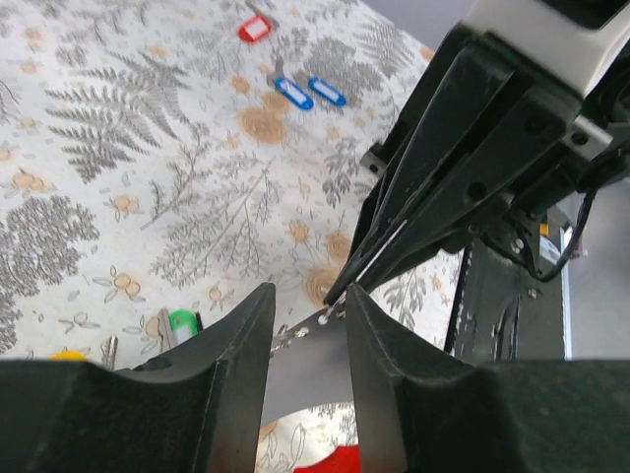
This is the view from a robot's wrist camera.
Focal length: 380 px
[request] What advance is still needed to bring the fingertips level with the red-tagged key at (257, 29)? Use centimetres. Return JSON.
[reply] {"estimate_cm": 37.8}
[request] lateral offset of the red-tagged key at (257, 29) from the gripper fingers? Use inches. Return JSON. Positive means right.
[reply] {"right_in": -2.5}
